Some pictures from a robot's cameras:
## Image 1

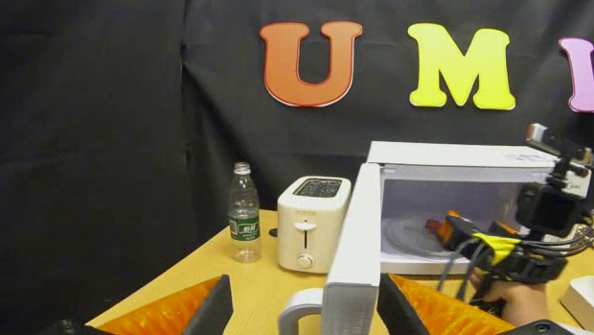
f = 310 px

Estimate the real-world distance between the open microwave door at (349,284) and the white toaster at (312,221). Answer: around 363 millimetres
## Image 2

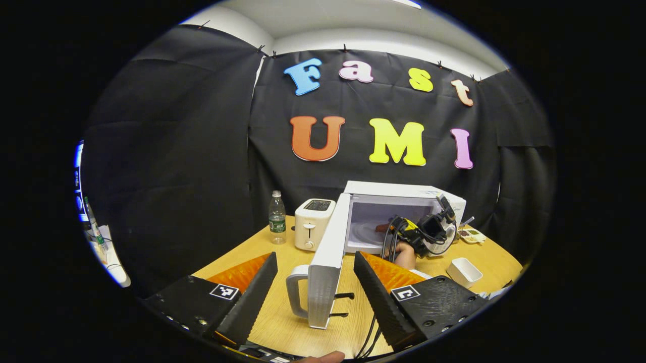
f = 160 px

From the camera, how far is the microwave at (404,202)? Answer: around 391 millimetres
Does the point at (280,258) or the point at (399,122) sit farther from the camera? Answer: the point at (399,122)
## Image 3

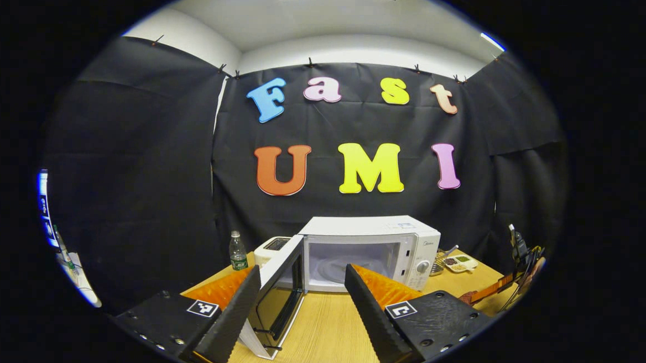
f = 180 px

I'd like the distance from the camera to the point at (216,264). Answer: around 735 millimetres
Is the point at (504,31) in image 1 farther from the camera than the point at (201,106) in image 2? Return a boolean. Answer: true
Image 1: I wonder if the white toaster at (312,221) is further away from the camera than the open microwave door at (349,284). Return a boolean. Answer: true
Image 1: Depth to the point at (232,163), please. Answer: around 927 millimetres
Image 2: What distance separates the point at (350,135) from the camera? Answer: around 842 millimetres
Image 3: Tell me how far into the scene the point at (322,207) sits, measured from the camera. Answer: around 873 millimetres
